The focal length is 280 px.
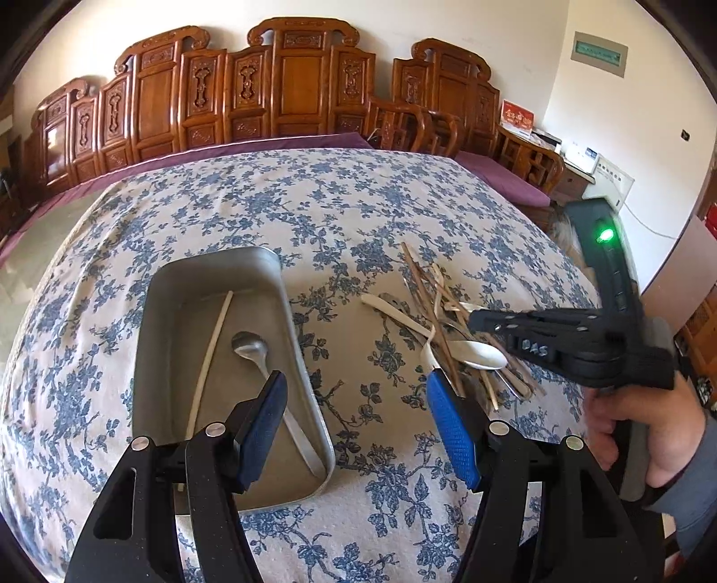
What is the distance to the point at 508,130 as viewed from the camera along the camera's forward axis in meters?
1.29

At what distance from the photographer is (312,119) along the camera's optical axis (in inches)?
41.86

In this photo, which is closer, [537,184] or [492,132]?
[537,184]

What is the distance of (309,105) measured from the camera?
1.02 m

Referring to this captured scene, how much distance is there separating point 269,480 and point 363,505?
0.07 m

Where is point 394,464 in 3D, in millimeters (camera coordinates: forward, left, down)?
(178, -27, 117)

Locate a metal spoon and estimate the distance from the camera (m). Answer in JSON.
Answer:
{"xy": [251, 348], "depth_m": 0.224}

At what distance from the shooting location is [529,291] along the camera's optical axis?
33.8 cm

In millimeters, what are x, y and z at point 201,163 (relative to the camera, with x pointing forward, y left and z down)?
(517, 374, -338)

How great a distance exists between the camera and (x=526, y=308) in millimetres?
312

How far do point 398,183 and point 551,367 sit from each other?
48.2 cm

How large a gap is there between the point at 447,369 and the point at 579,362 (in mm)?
133

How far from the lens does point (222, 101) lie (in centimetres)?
87.6

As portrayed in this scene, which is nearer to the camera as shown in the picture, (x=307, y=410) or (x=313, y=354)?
(x=307, y=410)

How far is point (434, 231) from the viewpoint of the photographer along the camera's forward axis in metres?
0.40

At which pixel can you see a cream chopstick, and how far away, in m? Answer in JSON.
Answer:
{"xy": [210, 354], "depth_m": 0.213}

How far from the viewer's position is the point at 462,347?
9.87 inches

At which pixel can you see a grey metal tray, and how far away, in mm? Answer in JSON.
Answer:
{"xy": [193, 309], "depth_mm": 242}

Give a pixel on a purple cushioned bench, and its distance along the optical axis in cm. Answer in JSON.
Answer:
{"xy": [507, 179], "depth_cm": 101.6}

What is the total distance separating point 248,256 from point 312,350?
0.344 ft
